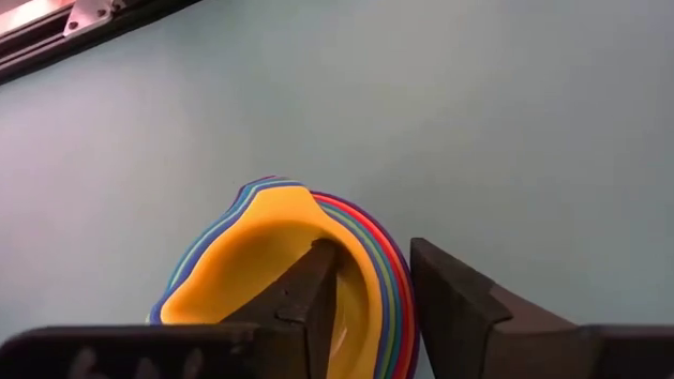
**Question:** What's the camera depth reading for the point at 560,96? Report lengths in inches. Format: JSON
**Answer:** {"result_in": 5.8}

**Question:** I'd like the distance from the camera to the point at 466,147. Report lengths in inches. Format: JSON
**Answer:** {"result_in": 5.9}

**Question:** Tell me the distance from the viewpoint to the point at 547,229. Report lengths in inches. Format: JSON
**Answer:** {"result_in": 5.0}

**Question:** What's the 3D distance the point at 103,82 to the point at 353,284? Report lengths in inches. Format: JSON
**Answer:** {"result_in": 9.7}

**Question:** Please estimate how far the point at 560,96 lies from the point at 466,147. Report lengths in inches. Format: JSON
**Answer:** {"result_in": 1.8}

**Question:** How much distance lies between the point at 177,92 and the point at 547,229, point to point? Report lengths in inches. Format: JSON
**Answer:** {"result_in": 8.4}

**Question:** From where this photo was taken, how far away is the point at 353,284? Report lengths in inches. Format: JSON
**Answer:** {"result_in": 3.7}

